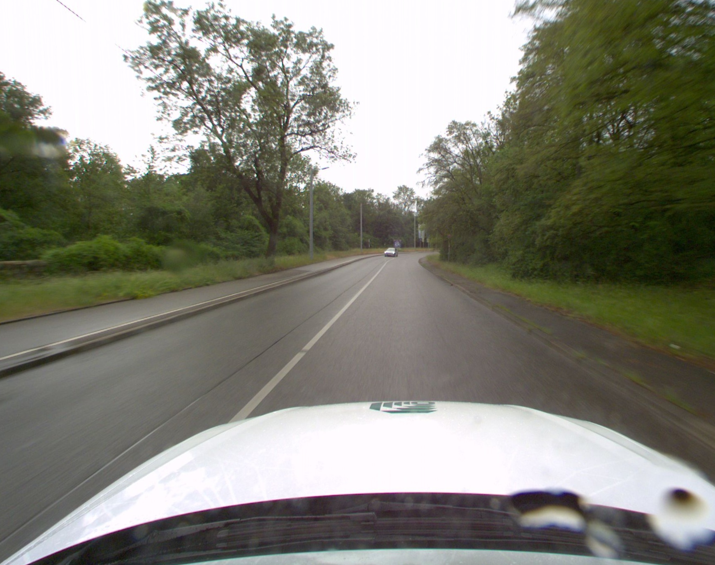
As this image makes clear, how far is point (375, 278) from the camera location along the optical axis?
2254 cm

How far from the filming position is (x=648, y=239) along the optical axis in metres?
14.6

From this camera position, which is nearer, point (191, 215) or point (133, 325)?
point (133, 325)

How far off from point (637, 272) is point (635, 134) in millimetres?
10751

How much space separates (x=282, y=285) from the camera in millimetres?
17665

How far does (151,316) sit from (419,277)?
53.5 ft

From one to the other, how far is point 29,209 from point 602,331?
48620 mm

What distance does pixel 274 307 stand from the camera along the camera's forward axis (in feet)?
37.4

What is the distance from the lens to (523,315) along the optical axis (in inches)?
319

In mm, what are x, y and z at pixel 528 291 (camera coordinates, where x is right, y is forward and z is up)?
(5215, 11714, -274)

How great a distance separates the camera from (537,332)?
6887 millimetres

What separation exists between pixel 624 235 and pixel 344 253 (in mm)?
43027

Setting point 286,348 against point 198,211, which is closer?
point 286,348

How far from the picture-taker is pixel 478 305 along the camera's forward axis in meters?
11.1

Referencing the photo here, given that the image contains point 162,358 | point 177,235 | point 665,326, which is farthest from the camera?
point 177,235

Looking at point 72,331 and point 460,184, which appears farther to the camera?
point 460,184

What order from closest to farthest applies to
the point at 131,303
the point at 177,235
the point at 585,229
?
the point at 131,303 < the point at 585,229 < the point at 177,235

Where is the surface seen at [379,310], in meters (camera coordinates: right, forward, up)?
(0.61, 10.58, -0.70)

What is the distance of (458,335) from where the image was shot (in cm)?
726

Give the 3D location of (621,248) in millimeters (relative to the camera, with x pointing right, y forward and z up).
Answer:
(10546, 14847, 1305)

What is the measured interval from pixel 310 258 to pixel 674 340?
34.7 metres

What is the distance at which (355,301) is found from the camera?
496 inches

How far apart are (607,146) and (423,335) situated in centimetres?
430
